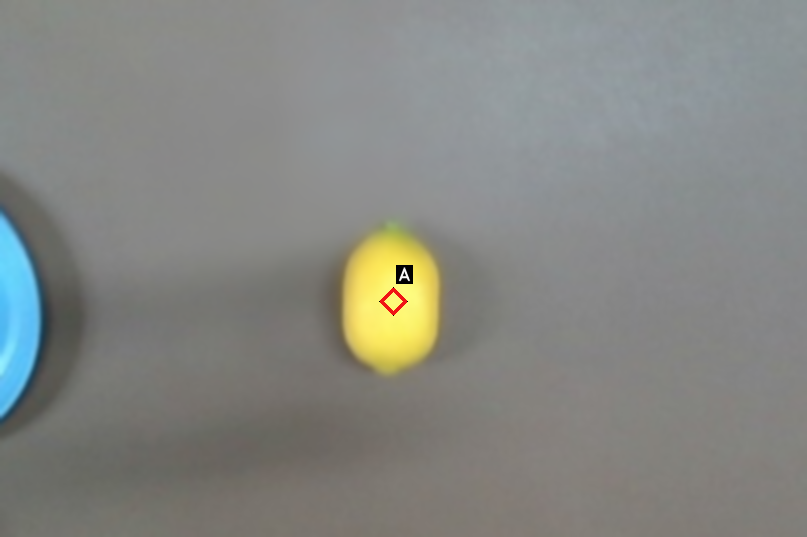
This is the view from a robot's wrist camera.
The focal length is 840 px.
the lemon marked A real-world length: 9.3 cm
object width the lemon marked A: 6.0 cm
